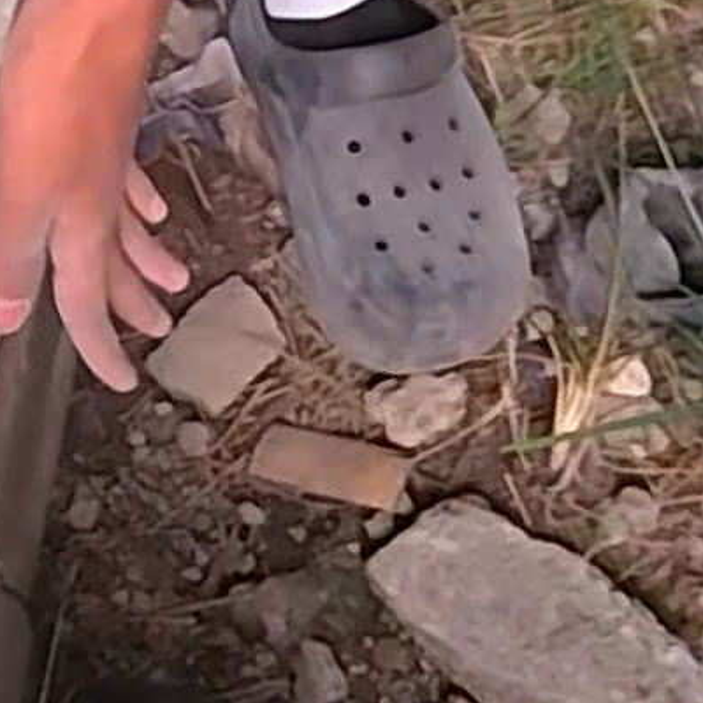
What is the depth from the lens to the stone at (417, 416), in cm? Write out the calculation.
Edges: (365, 409), (467, 409)
Physical size parallel to the image plane ≈ 5.2 cm
Size in pixels = 467 - 365 = 102 px
Focal length ≈ 1270 px
Distance = focal length * physical size / size in pixels = 1270 * 5.2 / 102 = 64.7 cm
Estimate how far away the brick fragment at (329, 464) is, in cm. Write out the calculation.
Edges: (252, 451), (406, 484)
Physical size parallel to the image plane ≈ 8.1 cm
Size in pixels = sqrt((406 - 252)^2 + (484 - 451)^2) = 157 px
Distance = focal length * physical size / size in pixels = 1270 * 8.1 / 157 = 65.5 cm
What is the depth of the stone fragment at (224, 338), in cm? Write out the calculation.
Edges: (169, 396), (265, 301)
Physical size parallel to the image plane ≈ 7.4 cm
Size in pixels = sqrt((265 - 169)^2 + (396 - 301)^2) = 135 px
Distance = focal length * physical size / size in pixels = 1270 * 7.4 / 135 = 69.6 cm
